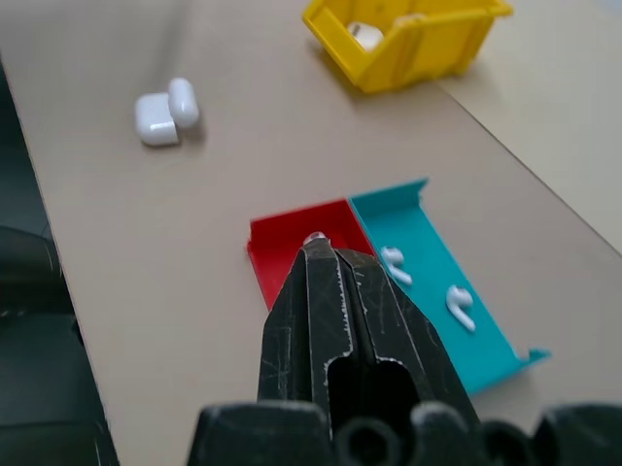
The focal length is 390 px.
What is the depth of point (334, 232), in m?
0.28
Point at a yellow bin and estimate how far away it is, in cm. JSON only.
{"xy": [432, 39], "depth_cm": 35.4}
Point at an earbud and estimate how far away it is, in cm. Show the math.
Pixel: (459, 298)
Opposite edges: (458, 286), (461, 324)
Size in the image = √((461 - 458)² + (324 - 286)²) = 38 px
Actual size ≈ 2.7 cm
Depth = focal length · actual size / size in the image = 390 · 2.7 / 38 = 27.7 cm
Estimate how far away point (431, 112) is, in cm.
39.4
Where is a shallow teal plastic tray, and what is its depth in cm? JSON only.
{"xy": [392, 216], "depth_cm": 30.5}
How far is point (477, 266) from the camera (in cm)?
29.1
